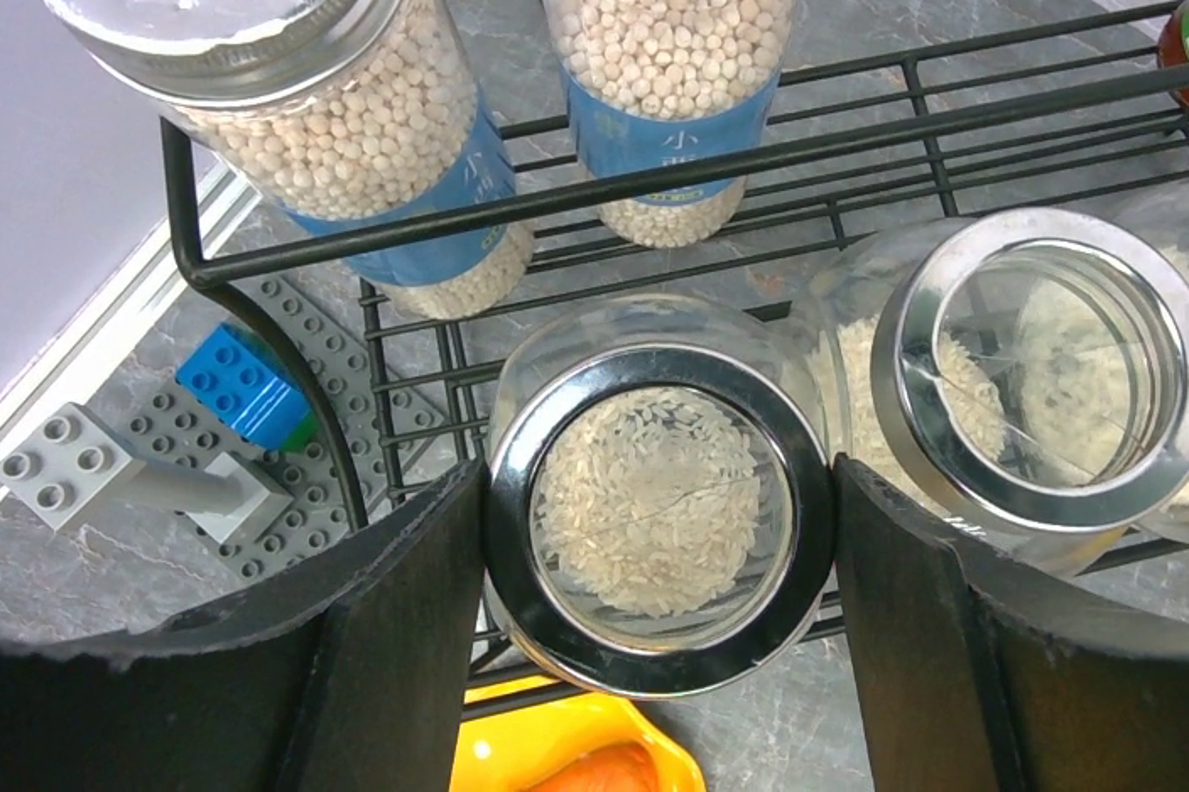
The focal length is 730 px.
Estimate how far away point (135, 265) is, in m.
0.407
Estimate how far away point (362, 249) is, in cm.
15.2
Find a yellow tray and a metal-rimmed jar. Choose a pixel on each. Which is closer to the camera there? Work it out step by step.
Yellow tray: at (521, 745), depth ≈ 35.3 cm
Metal-rimmed jar: at (659, 526), depth ≈ 13.6 cm
Compare the depths: 13.6 < 35.3
Closer: metal-rimmed jar
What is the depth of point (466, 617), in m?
0.126
